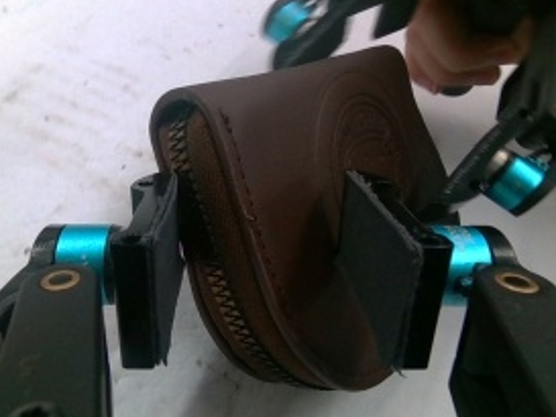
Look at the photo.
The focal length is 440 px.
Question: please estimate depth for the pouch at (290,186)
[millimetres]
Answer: About 99mm from the camera.

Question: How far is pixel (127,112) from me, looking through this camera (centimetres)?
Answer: Estimated at 17.8cm.

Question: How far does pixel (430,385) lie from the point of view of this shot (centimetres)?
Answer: 14.6cm.

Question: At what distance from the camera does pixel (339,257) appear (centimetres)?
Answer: Around 10.6cm.

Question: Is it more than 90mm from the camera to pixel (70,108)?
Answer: Yep.

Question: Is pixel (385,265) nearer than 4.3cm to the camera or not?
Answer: Nope.

